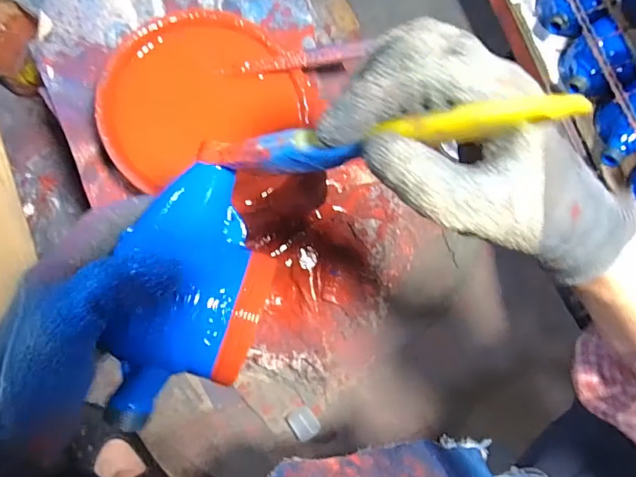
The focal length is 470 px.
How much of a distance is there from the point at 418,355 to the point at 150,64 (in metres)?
0.52

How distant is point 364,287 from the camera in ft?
2.16

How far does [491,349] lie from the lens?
2.345 ft

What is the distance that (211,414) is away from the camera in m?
0.64

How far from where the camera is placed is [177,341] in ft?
0.78

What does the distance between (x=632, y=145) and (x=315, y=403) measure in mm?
521

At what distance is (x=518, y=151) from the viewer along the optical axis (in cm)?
18.6

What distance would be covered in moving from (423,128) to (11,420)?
20.7 centimetres

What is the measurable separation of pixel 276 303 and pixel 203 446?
0.22 m

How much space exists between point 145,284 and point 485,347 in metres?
0.62

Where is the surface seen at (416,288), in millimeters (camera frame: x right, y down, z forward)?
(144, 74, 689)

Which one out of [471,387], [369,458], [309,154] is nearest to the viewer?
[309,154]

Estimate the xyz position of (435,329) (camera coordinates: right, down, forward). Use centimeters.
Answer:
(17.5, 13.5, 69.7)

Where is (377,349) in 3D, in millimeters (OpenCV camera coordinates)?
(86, 160, 678)

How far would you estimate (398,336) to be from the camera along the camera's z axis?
0.69 meters

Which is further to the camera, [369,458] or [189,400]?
[189,400]

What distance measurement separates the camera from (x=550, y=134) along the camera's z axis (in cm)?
19.1

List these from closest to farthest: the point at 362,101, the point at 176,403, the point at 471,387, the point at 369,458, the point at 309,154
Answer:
the point at 362,101
the point at 309,154
the point at 369,458
the point at 176,403
the point at 471,387

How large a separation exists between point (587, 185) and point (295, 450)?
566mm

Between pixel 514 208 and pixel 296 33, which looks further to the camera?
pixel 296 33

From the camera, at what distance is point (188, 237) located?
0.843ft

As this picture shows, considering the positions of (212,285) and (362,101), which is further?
(212,285)

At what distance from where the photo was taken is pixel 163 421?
0.63 metres
